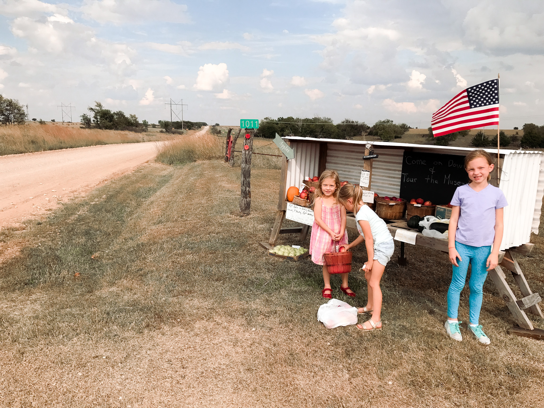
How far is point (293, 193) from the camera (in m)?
6.703
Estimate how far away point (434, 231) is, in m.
4.676
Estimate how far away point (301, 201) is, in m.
6.203
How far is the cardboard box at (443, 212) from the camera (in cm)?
494.5
